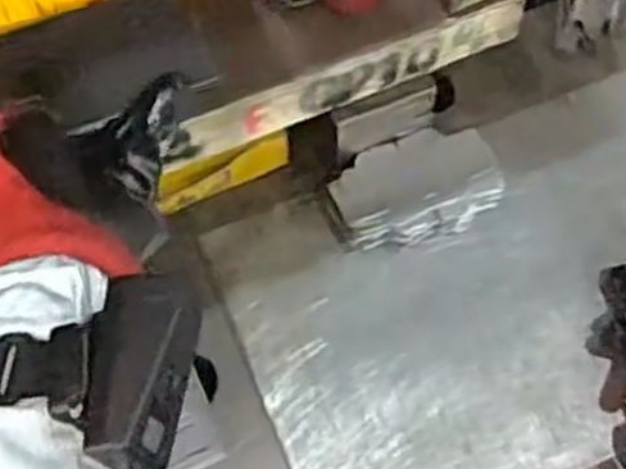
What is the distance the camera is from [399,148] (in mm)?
686

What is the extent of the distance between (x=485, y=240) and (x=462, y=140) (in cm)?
7.5

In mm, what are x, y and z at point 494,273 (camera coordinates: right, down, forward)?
(132, 28, 681)

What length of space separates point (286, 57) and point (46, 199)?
0.262 meters

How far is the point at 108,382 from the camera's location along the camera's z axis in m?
0.349

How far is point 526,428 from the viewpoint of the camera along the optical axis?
62.8 centimetres

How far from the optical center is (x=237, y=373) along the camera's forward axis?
650 mm

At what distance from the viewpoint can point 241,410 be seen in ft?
2.099

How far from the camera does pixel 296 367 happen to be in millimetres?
652

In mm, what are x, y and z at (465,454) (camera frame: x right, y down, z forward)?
(100, 143, 622)

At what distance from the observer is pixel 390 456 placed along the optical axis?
623mm

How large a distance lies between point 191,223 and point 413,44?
0.661ft

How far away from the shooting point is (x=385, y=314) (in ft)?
2.177

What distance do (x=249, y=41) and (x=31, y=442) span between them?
1.128 feet

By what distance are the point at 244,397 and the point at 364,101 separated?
21.2 cm

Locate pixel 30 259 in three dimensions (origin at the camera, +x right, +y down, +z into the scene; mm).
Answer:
(-111, 9, 395)

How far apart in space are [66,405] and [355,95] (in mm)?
344

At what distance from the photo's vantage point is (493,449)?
623 mm
